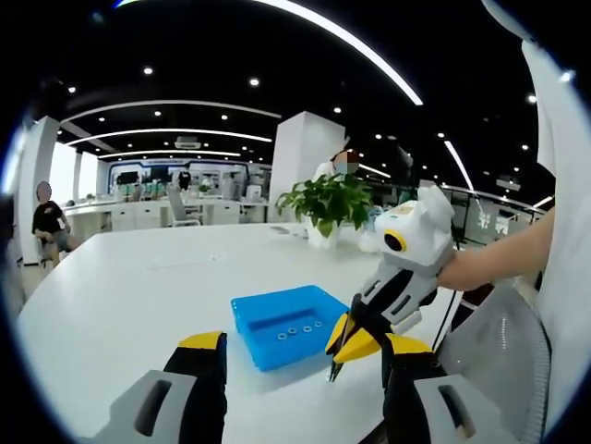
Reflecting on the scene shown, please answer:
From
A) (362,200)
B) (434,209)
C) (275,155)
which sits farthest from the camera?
(275,155)

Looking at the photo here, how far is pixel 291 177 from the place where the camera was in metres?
3.037

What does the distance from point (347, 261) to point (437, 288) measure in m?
0.536

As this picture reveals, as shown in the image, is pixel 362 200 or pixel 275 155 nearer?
pixel 362 200

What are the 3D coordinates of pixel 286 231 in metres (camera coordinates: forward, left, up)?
(1.068, 0.102, 0.052)

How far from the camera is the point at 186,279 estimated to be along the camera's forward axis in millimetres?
413

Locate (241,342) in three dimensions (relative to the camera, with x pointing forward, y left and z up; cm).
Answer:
(25.8, 9.8, -15.5)

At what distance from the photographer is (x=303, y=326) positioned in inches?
12.50

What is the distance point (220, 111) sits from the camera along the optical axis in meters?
2.998

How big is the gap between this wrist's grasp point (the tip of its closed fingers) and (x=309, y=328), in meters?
0.215

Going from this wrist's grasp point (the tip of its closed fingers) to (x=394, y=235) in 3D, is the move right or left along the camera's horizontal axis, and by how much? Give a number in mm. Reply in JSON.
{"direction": "right", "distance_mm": 79}

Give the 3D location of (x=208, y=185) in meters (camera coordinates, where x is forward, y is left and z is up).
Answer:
(4.375, 2.468, 1.417)

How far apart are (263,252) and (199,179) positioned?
4.657 meters

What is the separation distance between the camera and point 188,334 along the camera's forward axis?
0.246m

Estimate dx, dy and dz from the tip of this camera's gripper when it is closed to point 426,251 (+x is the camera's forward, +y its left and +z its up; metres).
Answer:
(0.035, -0.105, 0.050)

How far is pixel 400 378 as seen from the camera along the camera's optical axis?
0.062 meters

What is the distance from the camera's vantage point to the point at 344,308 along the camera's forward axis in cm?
30.1

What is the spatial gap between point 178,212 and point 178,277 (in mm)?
1675

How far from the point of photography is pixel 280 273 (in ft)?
1.746

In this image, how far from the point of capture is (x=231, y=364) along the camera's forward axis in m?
0.211

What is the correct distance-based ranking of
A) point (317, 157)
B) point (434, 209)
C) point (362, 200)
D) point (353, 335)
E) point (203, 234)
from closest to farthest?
point (434, 209) < point (353, 335) < point (362, 200) < point (203, 234) < point (317, 157)

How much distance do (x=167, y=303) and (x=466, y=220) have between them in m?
5.946

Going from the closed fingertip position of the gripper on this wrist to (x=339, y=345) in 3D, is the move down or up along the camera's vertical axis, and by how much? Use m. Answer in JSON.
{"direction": "down", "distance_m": 0.049}

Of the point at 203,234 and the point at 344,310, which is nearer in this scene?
the point at 344,310

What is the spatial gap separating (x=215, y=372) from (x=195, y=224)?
195.9 centimetres

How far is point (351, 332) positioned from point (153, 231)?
1.014 meters

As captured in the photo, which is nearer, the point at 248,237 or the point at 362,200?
the point at 362,200
